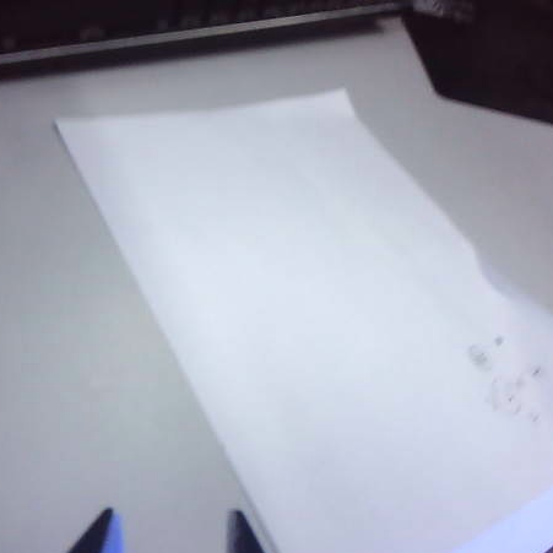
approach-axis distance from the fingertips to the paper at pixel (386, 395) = 5.5 in
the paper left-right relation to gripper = Right
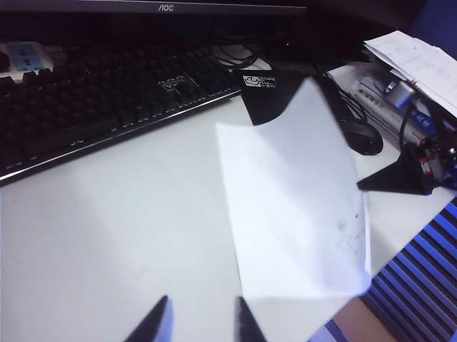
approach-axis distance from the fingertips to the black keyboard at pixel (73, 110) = 12.9 in
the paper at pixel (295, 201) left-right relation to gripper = Right
